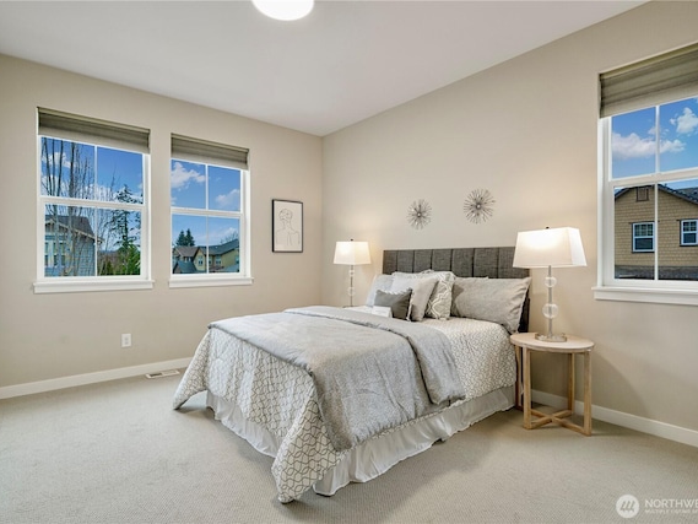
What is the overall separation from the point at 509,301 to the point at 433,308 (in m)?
0.55

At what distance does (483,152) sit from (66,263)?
3827 mm

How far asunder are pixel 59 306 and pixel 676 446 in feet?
15.1

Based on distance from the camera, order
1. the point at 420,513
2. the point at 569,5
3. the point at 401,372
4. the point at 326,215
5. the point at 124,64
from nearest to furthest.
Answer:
the point at 420,513 → the point at 401,372 → the point at 569,5 → the point at 124,64 → the point at 326,215

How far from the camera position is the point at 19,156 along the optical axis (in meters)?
3.11

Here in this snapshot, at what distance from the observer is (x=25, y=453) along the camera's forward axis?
7.19 ft

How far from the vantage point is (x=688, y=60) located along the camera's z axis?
2459mm

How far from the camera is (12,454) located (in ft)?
7.14

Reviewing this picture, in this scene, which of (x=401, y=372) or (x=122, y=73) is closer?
(x=401, y=372)

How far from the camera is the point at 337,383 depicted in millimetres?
1888

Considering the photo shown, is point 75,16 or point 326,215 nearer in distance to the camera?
point 75,16

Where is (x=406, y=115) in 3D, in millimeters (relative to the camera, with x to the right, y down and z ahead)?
(592, -1507, 4077)

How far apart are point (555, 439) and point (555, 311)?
0.82 meters

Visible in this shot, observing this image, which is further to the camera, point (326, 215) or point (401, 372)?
point (326, 215)

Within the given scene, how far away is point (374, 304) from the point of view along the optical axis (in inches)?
127

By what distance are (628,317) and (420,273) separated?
62.7 inches

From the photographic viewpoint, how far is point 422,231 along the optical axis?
12.9 feet

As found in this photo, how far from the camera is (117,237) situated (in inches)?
146

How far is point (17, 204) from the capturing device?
10.2 feet

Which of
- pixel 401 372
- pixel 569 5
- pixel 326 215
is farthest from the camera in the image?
pixel 326 215

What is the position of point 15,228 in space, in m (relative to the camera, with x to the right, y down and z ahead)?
(-2.71, -0.27, 3.10)

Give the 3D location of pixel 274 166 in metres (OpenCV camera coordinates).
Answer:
(-0.91, -1.15, 4.71)

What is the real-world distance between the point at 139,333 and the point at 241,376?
6.06 ft
